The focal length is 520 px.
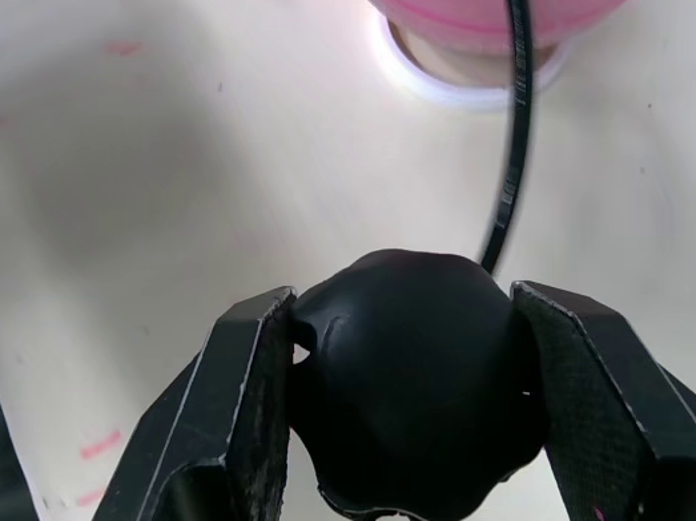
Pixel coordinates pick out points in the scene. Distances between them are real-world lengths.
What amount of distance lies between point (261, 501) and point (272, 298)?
3.5 cm

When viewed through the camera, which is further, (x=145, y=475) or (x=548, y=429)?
(x=548, y=429)

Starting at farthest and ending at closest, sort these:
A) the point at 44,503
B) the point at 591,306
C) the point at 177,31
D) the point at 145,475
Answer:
1. the point at 177,31
2. the point at 44,503
3. the point at 591,306
4. the point at 145,475

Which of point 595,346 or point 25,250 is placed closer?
point 595,346

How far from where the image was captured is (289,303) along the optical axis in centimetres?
9.4

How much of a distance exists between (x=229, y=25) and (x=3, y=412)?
0.842 feet

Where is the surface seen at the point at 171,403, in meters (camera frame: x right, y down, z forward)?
(-0.022, 0.018, 0.063)

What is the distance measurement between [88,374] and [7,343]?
0.160 feet

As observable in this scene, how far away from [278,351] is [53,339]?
0.780ft

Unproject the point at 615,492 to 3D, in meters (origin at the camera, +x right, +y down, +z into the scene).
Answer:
(0.032, 0.028, 0.061)

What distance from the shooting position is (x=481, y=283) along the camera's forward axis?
91mm

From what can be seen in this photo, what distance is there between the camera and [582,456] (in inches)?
2.69

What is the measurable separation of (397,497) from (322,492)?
1.4 cm

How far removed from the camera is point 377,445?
0.08 m

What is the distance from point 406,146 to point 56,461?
0.25 m

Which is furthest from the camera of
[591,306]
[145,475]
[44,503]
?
[44,503]

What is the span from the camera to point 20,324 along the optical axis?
0.27 meters

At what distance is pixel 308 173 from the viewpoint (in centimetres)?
29.2

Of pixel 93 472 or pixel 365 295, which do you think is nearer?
pixel 365 295

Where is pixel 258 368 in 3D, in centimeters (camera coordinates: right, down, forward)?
(-1.2, 1.5, 7.0)

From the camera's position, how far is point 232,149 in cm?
29.7

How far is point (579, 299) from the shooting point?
0.08 metres

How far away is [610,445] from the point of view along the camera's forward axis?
0.06 m
